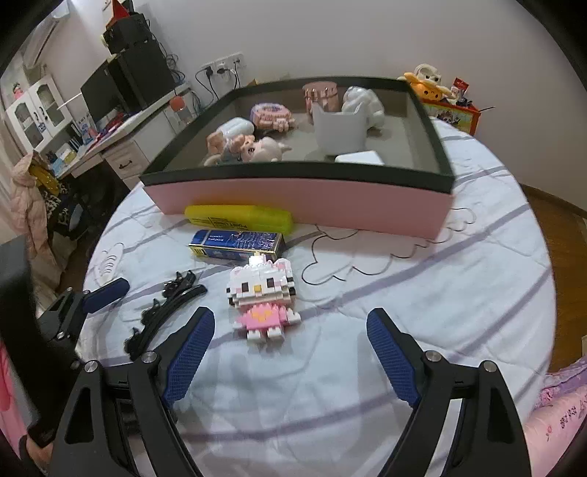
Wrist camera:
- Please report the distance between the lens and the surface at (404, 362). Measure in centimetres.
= 7.1
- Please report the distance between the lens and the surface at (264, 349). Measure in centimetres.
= 13.2
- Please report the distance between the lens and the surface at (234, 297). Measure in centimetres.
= 13.5
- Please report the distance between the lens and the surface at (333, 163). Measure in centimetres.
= 12.9
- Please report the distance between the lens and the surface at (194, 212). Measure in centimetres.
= 19.4
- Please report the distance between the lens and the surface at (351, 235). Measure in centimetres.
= 16.7
